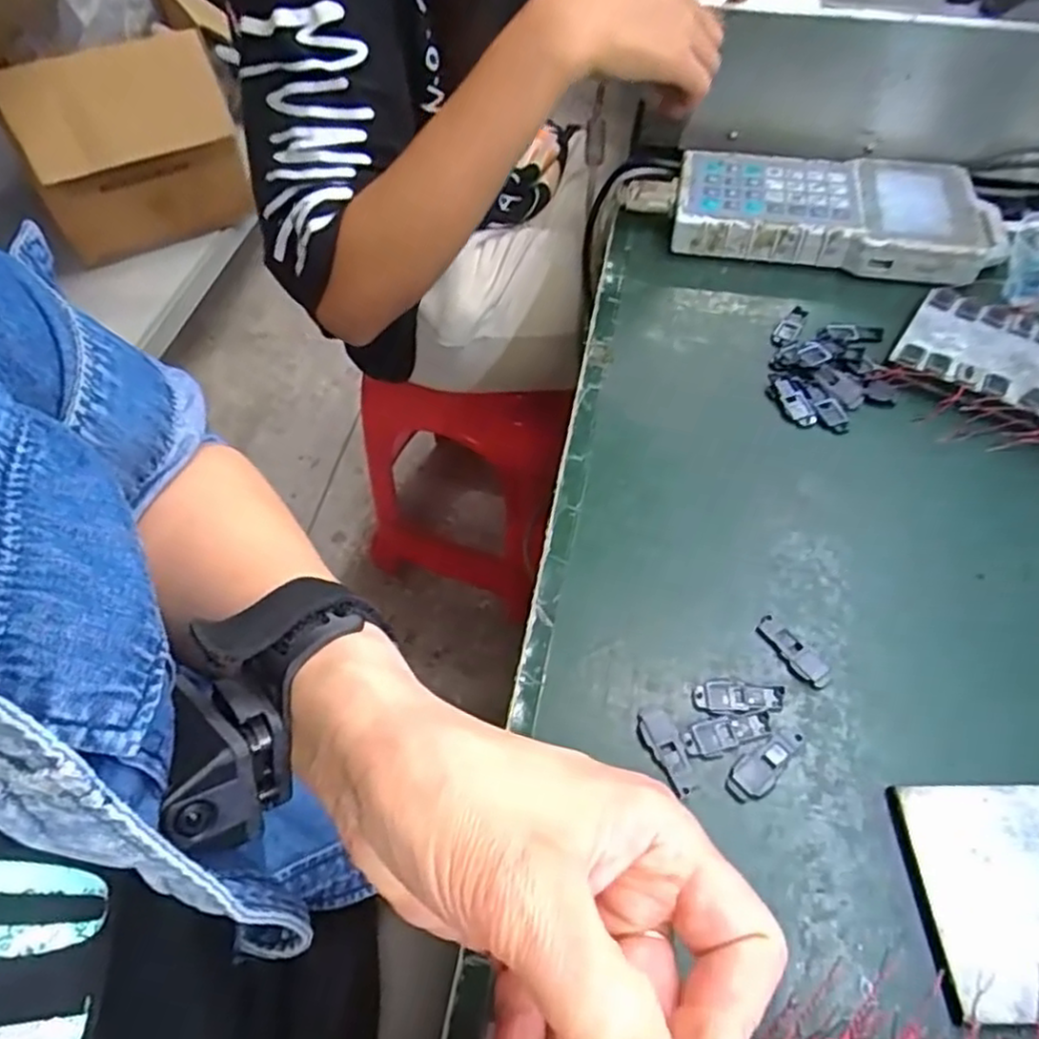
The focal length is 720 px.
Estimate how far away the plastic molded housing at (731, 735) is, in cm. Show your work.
Edges: (684, 741), (770, 731)
Actual size ≈ 3.8 cm
Apparent size = sqrt((770 - 684)^2 + (741 - 731)^2) = 87 px
Depth = focal length * actual size / apparent size = 720 * 3.8 / 87 = 31.4 cm
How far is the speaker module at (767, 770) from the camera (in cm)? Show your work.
Edges: (785, 732), (737, 801)
Actual size ≈ 3.6 cm
Apparent size = sqrt((785 - 737)^2 + (801 - 732)^2) = 84 px
Depth = focal length * actual size / apparent size = 720 * 3.6 / 84 = 30.9 cm
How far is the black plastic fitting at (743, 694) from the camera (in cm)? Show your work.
Edges: (691, 696), (784, 696)
Actual size ≈ 4.2 cm
Apparent size = 784 - 691 = 93 px
Depth = focal length * actual size / apparent size = 720 * 4.2 / 93 = 32.5 cm
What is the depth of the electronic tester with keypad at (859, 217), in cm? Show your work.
Edges: (676, 198), (1004, 232)
Actual size ≈ 23.5 cm
Apparent size = sqrt((1004 - 676)^2 + (232 - 198)^2) = 330 px
Depth = focal length * actual size / apparent size = 720 * 23.5 / 330 = 51.3 cm
